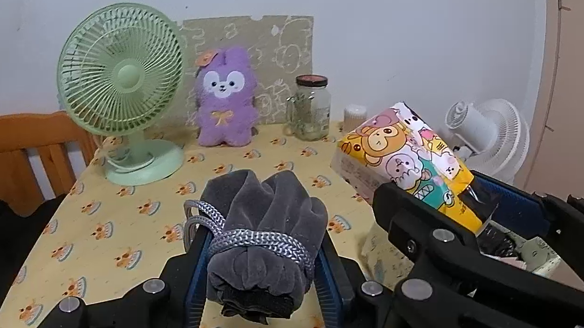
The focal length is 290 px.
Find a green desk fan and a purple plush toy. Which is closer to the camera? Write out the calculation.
Green desk fan: at (120, 68), depth: about 37.3 cm
Purple plush toy: at (227, 83), depth: about 61.0 cm
Depths: 37.3 < 61.0
Closer: green desk fan
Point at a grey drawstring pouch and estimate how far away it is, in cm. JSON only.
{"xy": [268, 235], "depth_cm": 9.1}
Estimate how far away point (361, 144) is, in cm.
11.8
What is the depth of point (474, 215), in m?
0.092
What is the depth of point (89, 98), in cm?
37.6
